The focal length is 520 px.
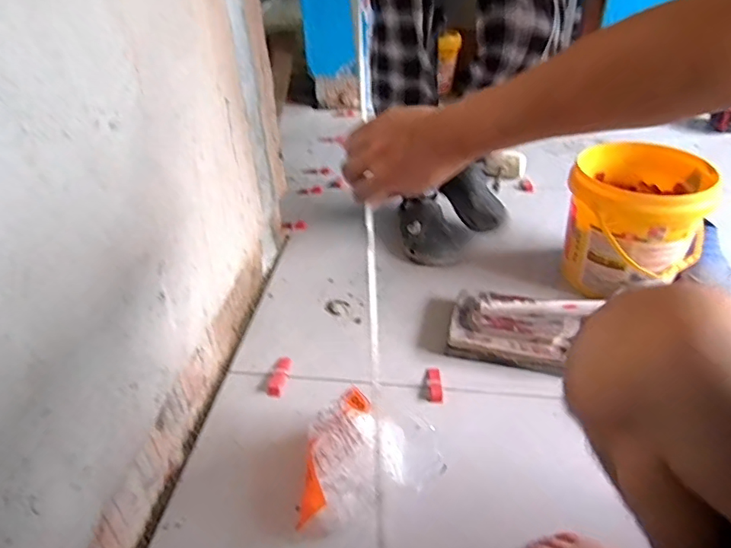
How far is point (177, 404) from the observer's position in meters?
0.769

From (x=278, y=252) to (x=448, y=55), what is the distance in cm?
163.8

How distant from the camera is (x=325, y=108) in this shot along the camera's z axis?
6.716 ft

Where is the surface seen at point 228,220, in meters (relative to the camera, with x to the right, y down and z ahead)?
(-0.232, -0.091, 0.877)

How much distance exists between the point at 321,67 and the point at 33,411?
5.694 ft

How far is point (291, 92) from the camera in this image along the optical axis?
2192mm

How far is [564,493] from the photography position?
802 mm

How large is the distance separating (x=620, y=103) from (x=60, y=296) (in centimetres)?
52.0

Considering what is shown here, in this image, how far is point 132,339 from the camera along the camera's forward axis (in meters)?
0.610

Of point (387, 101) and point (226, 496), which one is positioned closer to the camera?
point (226, 496)

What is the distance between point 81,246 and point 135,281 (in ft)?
0.333

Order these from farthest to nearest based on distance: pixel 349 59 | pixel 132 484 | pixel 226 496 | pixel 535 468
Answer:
pixel 349 59
pixel 535 468
pixel 226 496
pixel 132 484

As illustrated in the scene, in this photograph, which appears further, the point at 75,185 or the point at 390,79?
the point at 390,79

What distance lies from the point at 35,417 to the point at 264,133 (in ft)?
2.341

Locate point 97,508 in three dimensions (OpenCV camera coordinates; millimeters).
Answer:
(-291, 254, 554)

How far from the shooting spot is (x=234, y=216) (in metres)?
0.904

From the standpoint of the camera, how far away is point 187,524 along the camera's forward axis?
68.7 cm

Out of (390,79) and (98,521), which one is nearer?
(98,521)

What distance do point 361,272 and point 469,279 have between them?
0.762 ft

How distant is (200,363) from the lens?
83.1 centimetres

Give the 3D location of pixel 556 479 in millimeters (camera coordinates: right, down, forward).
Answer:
(297, 321, 811)

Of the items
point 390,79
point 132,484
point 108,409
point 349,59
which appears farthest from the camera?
point 349,59

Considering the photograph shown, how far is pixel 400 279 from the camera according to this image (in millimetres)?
1116
